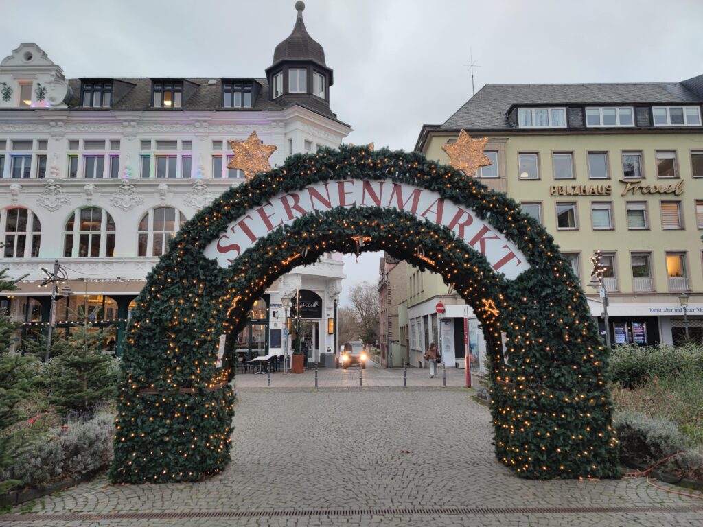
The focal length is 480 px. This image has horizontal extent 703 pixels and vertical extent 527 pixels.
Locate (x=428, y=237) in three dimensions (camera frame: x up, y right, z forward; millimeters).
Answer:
(393, 1150, 7211)

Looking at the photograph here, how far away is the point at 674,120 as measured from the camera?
28891 millimetres

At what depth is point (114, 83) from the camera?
26.3 m

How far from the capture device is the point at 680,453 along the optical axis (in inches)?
259

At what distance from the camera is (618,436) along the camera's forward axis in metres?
7.41

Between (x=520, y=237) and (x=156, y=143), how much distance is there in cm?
2297

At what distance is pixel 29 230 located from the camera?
80.9 ft

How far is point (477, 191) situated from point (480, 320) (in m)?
2.23

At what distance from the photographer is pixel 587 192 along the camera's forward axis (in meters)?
28.3

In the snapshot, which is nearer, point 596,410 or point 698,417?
point 596,410

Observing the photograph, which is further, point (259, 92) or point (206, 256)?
point (259, 92)

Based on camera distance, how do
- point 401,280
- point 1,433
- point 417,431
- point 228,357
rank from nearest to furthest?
point 1,433 → point 228,357 → point 417,431 → point 401,280

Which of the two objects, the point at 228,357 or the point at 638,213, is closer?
the point at 228,357

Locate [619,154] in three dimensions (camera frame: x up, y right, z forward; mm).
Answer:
(6471, 15842, 28625)

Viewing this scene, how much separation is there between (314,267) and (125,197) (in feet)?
33.8

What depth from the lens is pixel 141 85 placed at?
28.1 metres

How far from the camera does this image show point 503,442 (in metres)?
7.37

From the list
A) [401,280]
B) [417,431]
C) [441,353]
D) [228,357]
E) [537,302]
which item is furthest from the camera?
[401,280]

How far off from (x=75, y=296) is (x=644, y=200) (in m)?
32.2

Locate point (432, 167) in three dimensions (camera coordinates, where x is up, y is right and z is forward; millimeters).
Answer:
(1468, 1237, 7426)

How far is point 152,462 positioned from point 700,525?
665 cm

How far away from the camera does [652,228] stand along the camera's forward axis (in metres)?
28.3

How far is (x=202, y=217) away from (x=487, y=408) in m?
9.37
